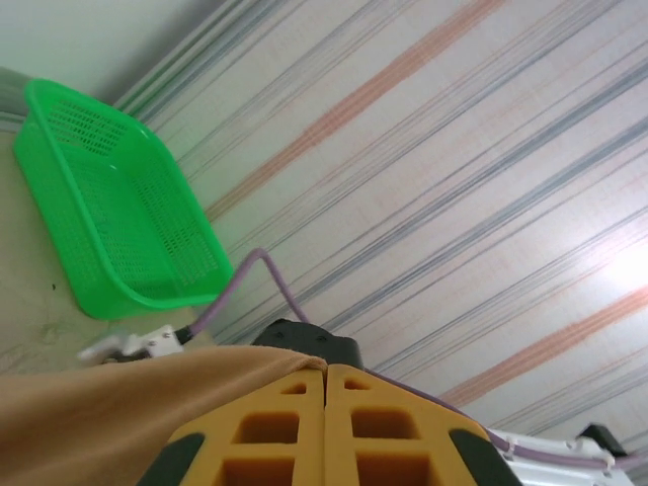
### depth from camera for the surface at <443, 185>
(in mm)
Roughly 663 mm from the viewpoint.

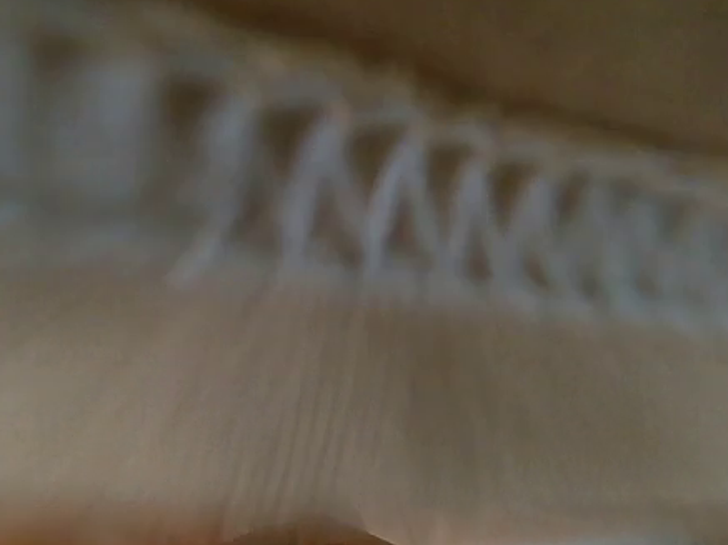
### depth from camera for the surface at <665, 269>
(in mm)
Roughly 127 mm from the viewpoint.

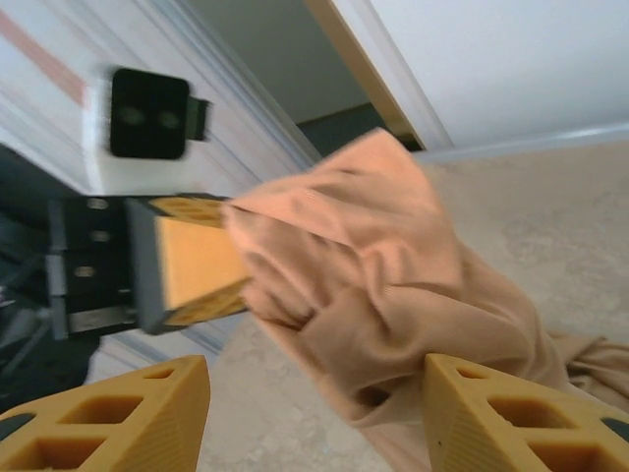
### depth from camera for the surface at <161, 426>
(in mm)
Roughly 69 mm from the viewpoint.

